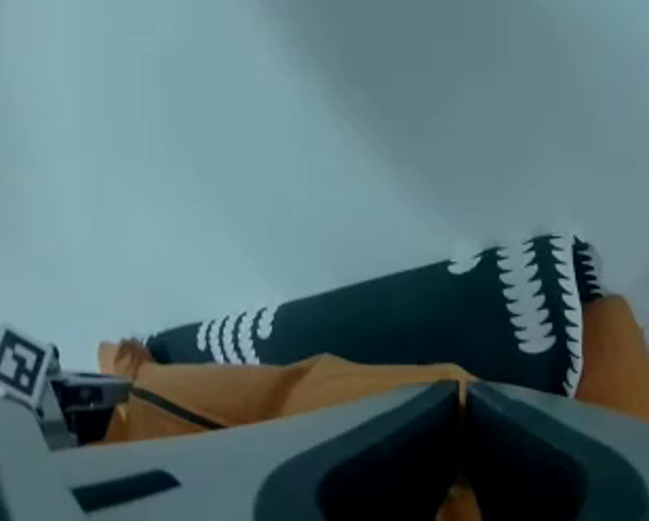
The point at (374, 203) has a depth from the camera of 425 millimeters.
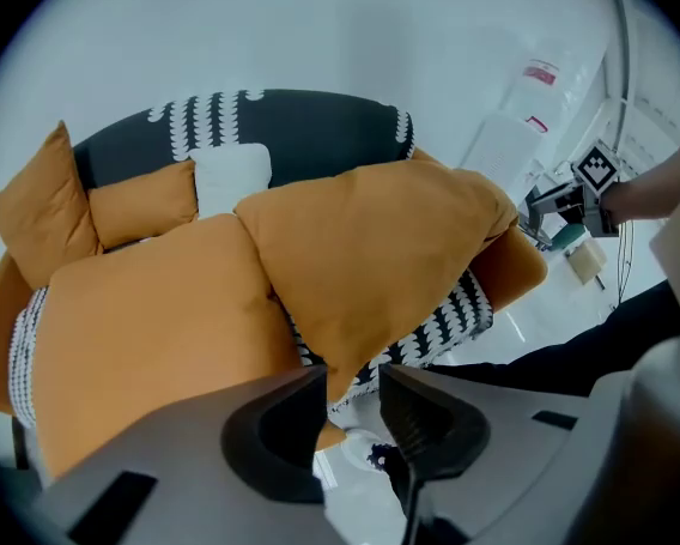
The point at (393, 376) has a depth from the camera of 77 millimeters.
